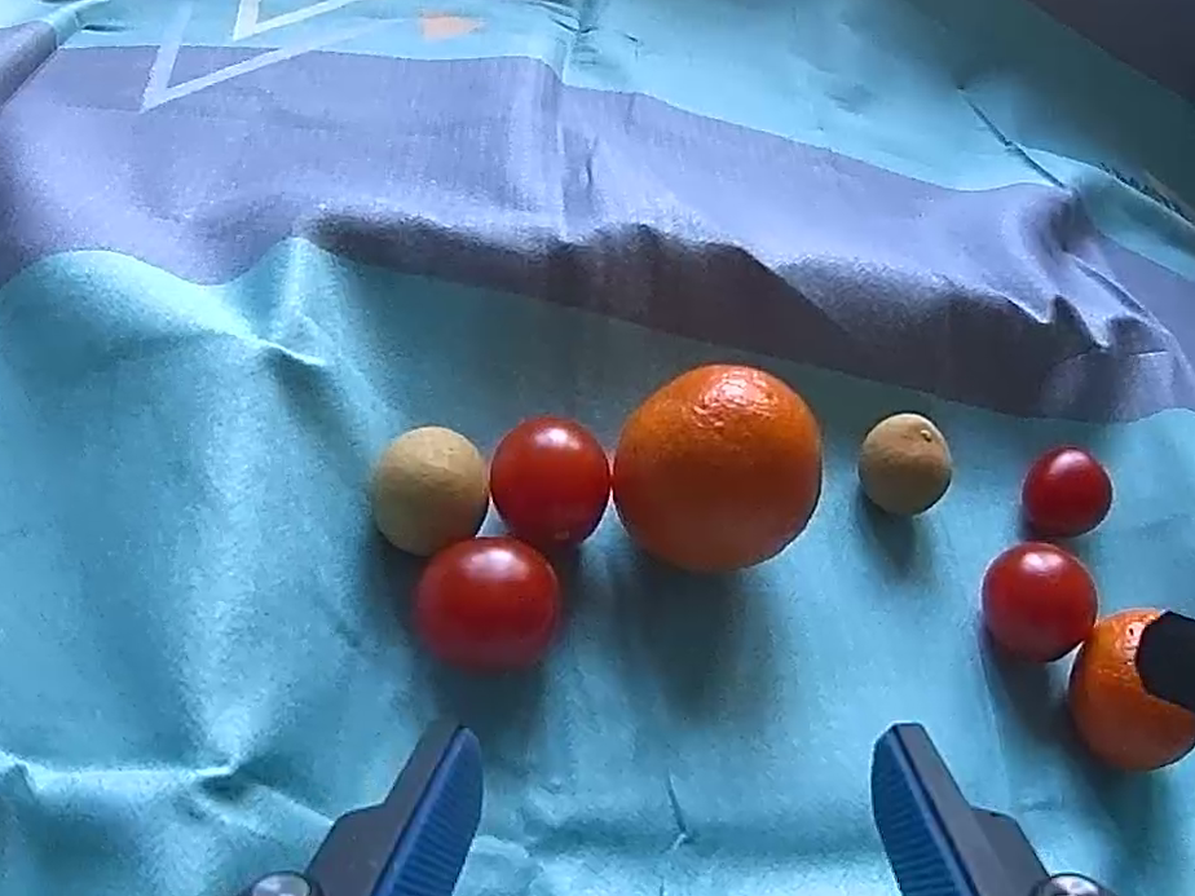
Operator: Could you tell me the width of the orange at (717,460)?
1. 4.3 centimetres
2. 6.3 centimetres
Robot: 1
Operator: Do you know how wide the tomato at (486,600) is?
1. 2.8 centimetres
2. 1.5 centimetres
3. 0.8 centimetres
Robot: 1
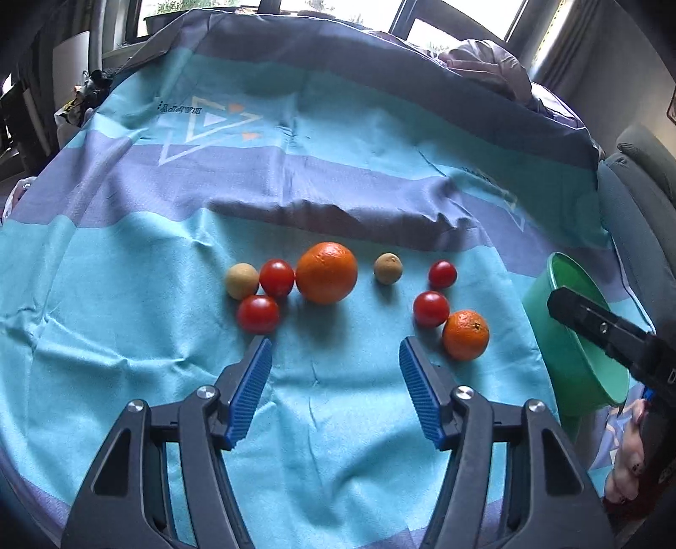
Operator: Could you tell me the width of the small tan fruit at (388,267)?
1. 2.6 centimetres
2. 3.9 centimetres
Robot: 1
